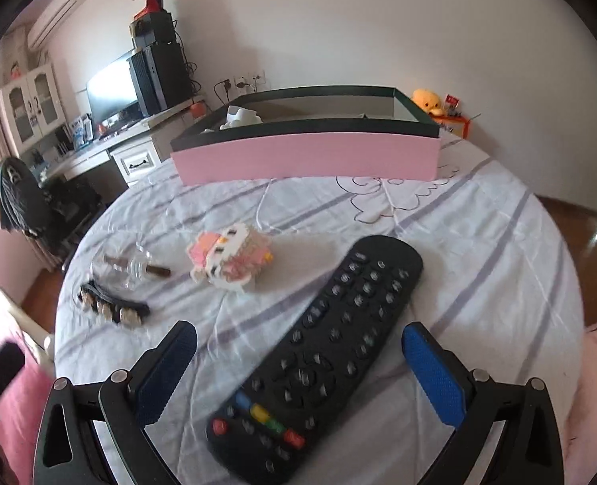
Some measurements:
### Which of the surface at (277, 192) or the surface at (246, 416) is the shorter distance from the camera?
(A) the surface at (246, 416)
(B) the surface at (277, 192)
(A) the surface at (246, 416)

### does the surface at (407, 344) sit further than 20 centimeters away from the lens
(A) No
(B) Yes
(A) No

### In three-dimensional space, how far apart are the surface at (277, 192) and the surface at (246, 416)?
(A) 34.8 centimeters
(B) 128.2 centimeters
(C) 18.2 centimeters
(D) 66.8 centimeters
(C) 18.2 centimeters

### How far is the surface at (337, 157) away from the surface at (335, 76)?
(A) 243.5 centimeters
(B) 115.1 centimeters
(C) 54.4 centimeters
(B) 115.1 centimeters

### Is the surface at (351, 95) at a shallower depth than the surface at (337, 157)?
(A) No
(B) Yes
(A) No

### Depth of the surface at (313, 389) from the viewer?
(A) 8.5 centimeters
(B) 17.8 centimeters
(A) 8.5 centimeters

